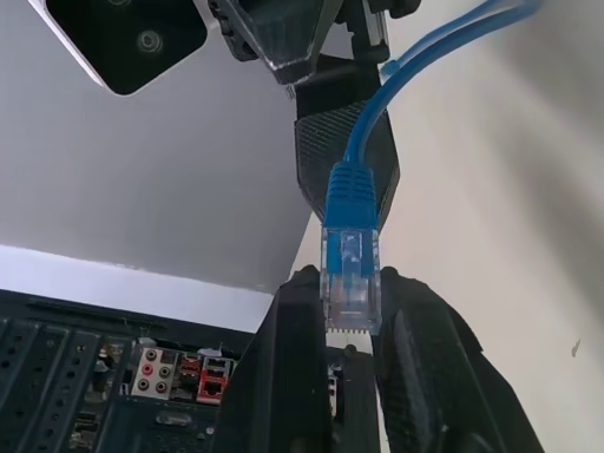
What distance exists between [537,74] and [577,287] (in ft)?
0.37

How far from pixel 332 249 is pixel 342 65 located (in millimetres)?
90

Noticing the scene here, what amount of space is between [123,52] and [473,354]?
138 millimetres

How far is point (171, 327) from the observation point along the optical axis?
0.34 metres

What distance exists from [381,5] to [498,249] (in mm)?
135

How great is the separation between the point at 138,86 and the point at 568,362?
18.2 cm

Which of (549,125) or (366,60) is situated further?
(549,125)

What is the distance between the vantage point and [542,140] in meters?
0.21

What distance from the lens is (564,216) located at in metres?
0.19

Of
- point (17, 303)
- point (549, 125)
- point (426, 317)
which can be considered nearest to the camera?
point (426, 317)

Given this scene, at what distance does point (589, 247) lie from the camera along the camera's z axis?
17.3 cm

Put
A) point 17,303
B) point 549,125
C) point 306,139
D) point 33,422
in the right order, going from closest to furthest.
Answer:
point 306,139 < point 549,125 < point 33,422 < point 17,303

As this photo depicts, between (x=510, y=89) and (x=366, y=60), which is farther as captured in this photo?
(x=510, y=89)

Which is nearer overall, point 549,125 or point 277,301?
point 277,301

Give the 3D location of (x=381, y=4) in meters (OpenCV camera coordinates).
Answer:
(0.025, -0.070, 0.149)

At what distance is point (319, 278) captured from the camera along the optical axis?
0.09 meters

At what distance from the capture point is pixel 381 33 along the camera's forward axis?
15.8 centimetres

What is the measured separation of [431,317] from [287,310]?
0.078 feet

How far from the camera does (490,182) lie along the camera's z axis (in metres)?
0.25

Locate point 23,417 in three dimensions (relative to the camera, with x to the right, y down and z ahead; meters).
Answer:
(-0.167, 0.115, 0.275)

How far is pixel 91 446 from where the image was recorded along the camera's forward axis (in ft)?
0.89

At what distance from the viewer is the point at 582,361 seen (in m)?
0.16

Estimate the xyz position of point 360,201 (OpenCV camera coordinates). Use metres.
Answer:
(0.012, -0.005, 0.099)
